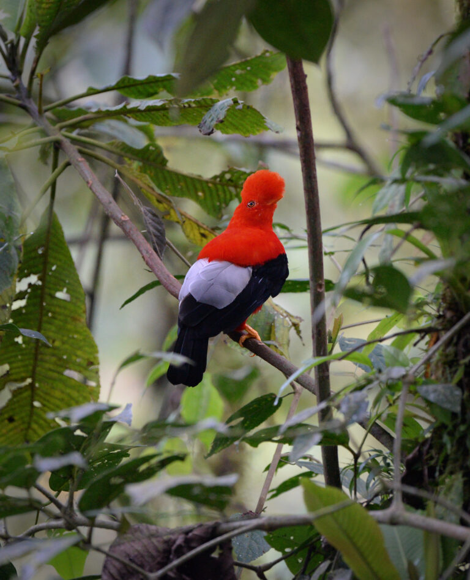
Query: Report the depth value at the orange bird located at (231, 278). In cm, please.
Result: Approx. 130.9cm
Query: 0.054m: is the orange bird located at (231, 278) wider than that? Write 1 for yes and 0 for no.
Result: 1
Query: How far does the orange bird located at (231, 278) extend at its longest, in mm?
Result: Approx. 355mm
